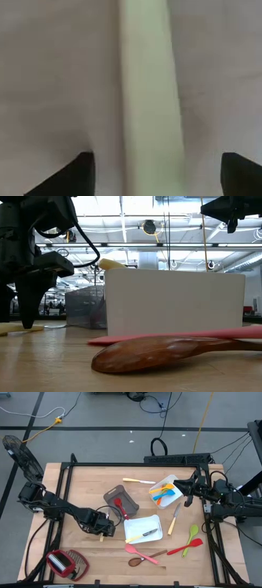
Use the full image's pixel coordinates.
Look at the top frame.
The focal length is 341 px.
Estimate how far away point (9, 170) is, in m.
0.10
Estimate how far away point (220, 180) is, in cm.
11.0
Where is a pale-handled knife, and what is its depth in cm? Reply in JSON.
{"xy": [152, 155], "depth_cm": 10.3}
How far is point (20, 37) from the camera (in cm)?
8.3
